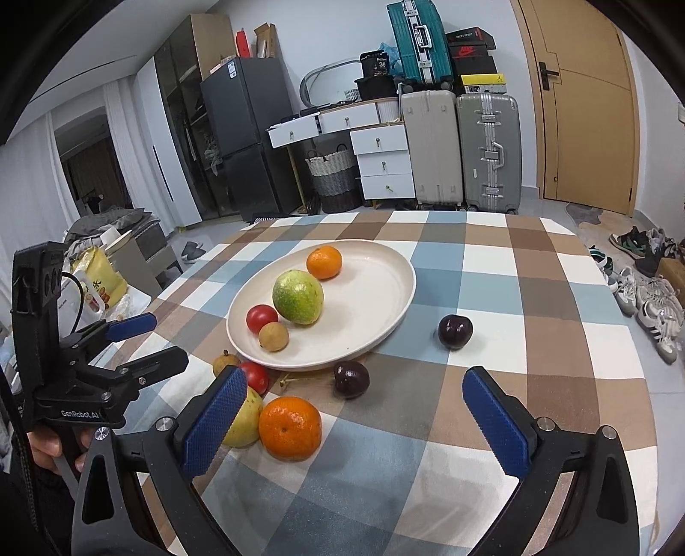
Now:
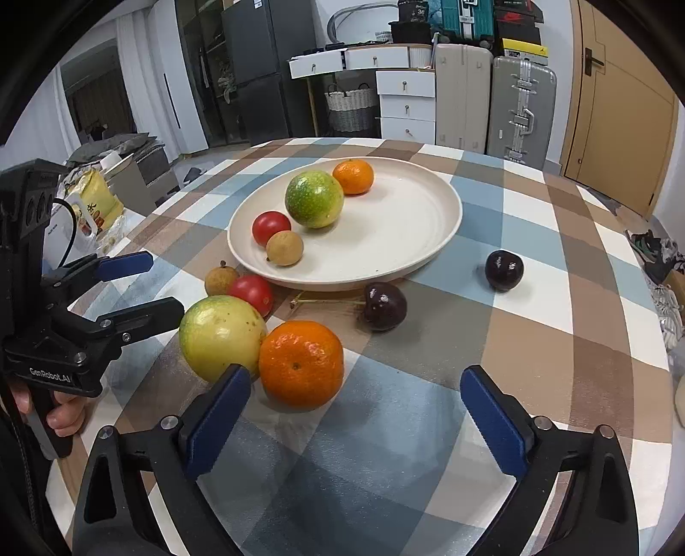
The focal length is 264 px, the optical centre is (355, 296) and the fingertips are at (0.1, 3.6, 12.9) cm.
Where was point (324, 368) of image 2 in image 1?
[304, 430]
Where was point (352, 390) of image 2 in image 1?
[331, 444]
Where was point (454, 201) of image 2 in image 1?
[410, 273]
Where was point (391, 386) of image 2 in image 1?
[362, 439]
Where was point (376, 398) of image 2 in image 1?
[351, 448]
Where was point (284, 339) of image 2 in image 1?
[274, 411]
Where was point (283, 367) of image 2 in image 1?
[275, 430]
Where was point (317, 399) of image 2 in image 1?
[301, 452]
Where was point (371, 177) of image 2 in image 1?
[340, 261]
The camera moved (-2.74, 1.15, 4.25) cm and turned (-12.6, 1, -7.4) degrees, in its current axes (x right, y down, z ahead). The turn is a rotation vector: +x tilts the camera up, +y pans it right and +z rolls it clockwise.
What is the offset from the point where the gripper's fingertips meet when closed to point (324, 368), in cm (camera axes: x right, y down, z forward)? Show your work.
In image 1: (304, 430)
Lens distortion: too large to triangulate
Depth ≈ 11.1 cm
Right of the camera ≈ -1.3 cm
Down from the camera ≈ 3.2 cm
From the fingertips = (right, down, depth) - fingertips = (-1.3, 3.2, 11.1) - (0.1, 3.6, 12.9) = (-1.4, -0.4, -1.8) cm
If I closed now, would that point be between the fingertips? yes
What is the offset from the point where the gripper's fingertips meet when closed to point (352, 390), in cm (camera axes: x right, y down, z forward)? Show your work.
In image 1: (331, 444)
Lens distortion: too large to triangulate
Depth ≈ 13.2 cm
Right of the camera ≈ -0.2 cm
Down from the camera ≈ 5.0 cm
From the fingertips = (right, down, depth) - fingertips = (-0.2, 5.0, 13.2) - (0.1, 3.6, 12.9) = (-0.3, 1.4, 0.3) cm
If I closed now, would that point be between the fingertips? maybe
